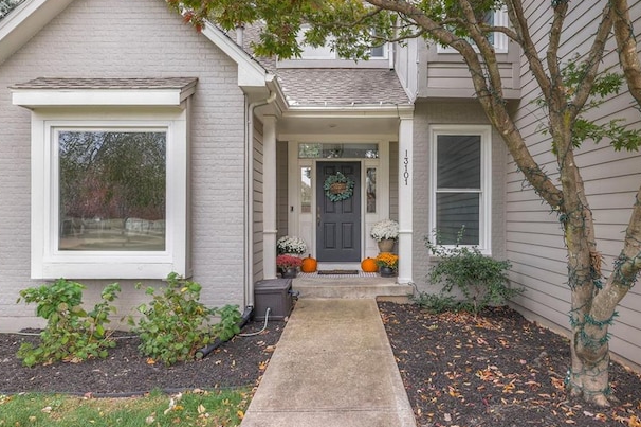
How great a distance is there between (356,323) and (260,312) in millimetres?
1241

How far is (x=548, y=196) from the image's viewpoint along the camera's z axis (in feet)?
8.87

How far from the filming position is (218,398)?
2.80m

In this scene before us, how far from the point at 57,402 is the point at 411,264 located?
14.1ft

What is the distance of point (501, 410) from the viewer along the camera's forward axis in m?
2.51

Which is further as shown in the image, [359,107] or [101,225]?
[359,107]

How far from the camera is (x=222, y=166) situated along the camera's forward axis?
4.42 m

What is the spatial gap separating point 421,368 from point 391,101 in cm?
388

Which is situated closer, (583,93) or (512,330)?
(583,93)

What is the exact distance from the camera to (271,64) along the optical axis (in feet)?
23.6

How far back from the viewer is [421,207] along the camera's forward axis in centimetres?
540

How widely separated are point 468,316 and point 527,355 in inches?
52.2

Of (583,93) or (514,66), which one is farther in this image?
(514,66)

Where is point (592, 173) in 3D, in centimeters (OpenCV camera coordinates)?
(272, -40, 364)

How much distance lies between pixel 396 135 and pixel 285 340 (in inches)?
175

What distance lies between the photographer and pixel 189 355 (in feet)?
11.5

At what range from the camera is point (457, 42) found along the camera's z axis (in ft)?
9.67

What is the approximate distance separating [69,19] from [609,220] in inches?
245

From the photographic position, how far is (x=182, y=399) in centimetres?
281

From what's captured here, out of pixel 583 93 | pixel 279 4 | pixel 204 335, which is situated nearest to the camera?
pixel 583 93

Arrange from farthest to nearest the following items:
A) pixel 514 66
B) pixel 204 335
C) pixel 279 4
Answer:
pixel 514 66
pixel 204 335
pixel 279 4

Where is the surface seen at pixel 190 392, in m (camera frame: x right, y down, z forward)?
(-1.03, 1.41, 2.92)

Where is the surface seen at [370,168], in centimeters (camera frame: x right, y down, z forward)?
(97, -86, 706)
